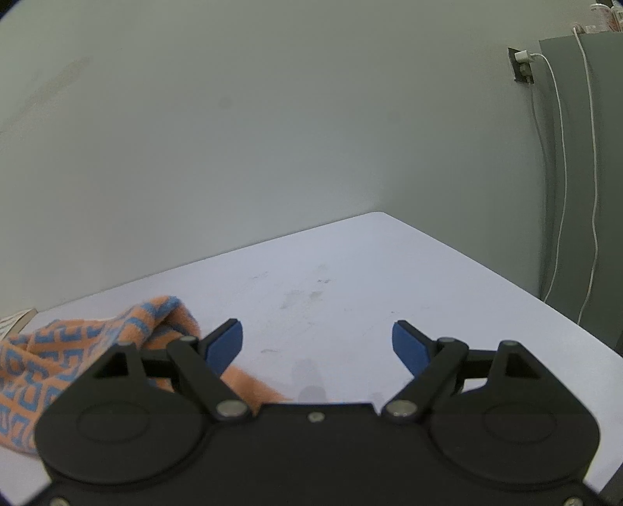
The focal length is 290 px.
Seen from the camera, the surface at column 462, row 65 lies at a depth of 41.9 cm.
The direct distance between the surface at column 252, row 82 and the surface at column 280, row 117 works out to 7.7 cm.
The surface at column 252, row 82 is at a depth of 38.5 cm.
